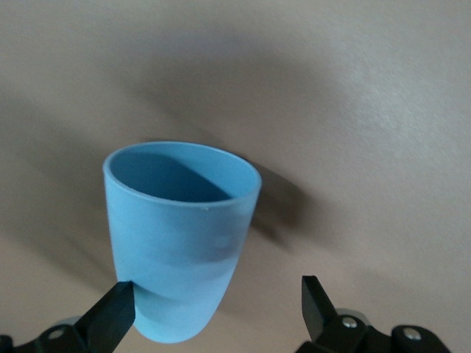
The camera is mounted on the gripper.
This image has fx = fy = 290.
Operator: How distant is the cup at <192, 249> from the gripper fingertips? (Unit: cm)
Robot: 4.3
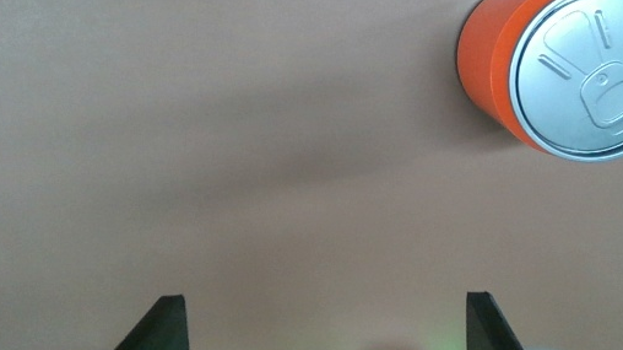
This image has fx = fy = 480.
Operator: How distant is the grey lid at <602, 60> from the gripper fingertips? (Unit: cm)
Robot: 36.9
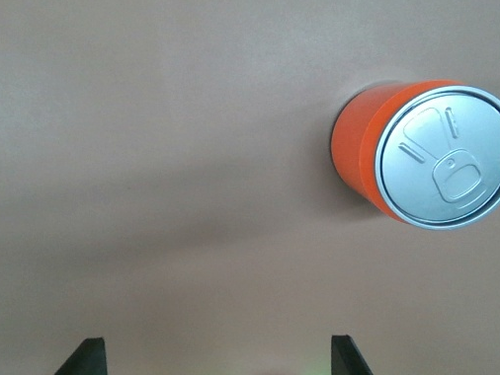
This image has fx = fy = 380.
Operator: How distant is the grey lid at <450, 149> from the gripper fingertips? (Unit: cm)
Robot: 37.3
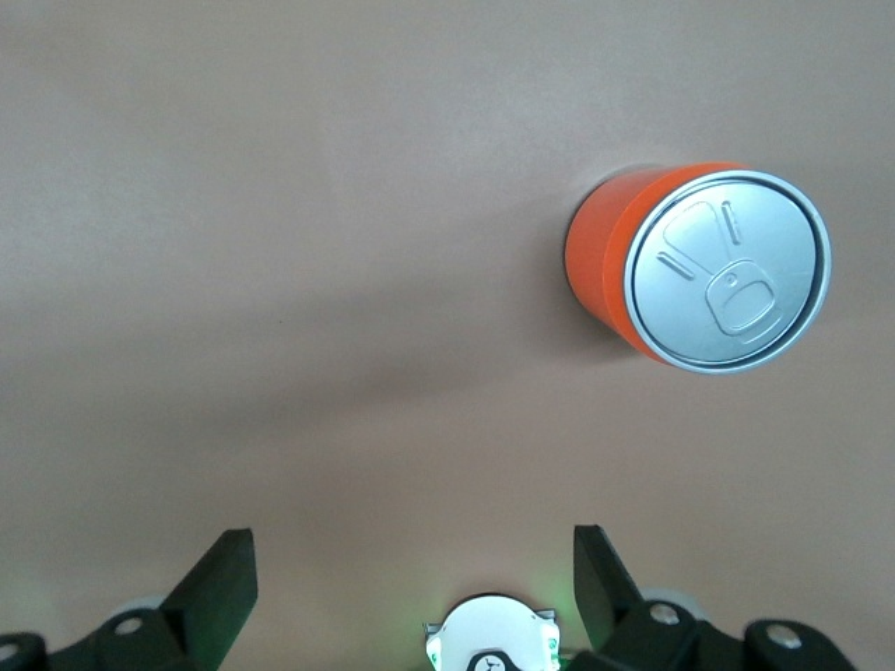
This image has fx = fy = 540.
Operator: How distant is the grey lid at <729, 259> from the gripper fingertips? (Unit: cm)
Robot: 36.8
